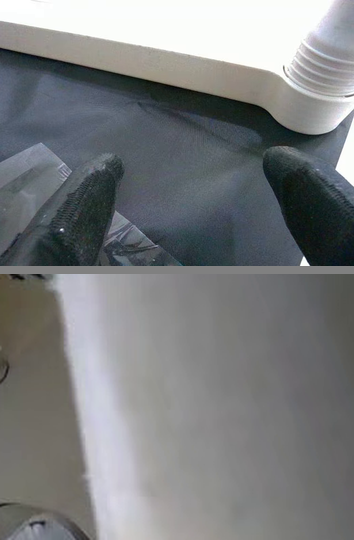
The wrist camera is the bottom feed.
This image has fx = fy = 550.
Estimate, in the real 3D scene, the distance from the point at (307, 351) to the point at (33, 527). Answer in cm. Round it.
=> 32 centimetres.
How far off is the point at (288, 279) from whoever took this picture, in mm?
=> 41 millimetres.
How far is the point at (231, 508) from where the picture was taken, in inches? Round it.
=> 2 inches.
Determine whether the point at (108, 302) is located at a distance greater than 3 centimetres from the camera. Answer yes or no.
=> Yes.
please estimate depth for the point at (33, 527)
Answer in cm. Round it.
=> 34 centimetres.
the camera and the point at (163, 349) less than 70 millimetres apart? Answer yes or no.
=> Yes.
